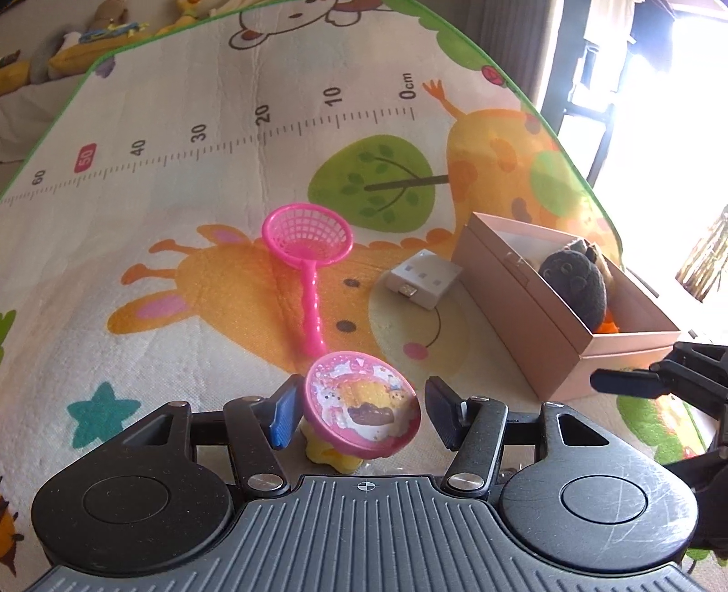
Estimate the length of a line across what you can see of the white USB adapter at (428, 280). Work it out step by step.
Actual size ≈ 5.1 cm
Opposite edges: (399, 264), (447, 290)
Size in the image = √((447 - 399)² + (290 - 264)²) = 55 px
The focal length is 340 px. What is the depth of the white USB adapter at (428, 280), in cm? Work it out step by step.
Depth = focal length × actual size / size in the image = 340 × 5.1 / 55 = 31.5 cm
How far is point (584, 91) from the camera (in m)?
2.108
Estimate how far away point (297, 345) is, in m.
0.225
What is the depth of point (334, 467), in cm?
14.6
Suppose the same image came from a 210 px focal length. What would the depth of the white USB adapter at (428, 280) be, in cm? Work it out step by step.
Depth = focal length × actual size / size in the image = 210 × 5.1 / 55 = 19.5 cm
